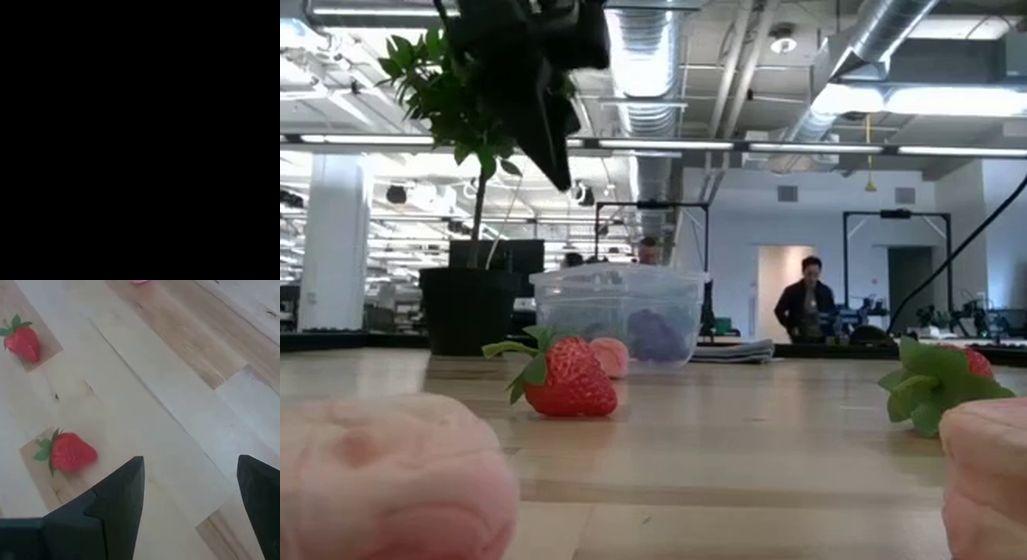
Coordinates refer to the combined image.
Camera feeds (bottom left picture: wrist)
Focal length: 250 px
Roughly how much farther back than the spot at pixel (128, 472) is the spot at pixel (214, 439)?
Around 12.1 centimeters deeper.
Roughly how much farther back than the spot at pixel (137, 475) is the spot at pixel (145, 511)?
Around 11.4 centimeters deeper.
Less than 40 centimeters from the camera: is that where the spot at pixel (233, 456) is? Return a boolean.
True
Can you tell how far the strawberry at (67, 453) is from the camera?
Depth: 21.1 centimeters.
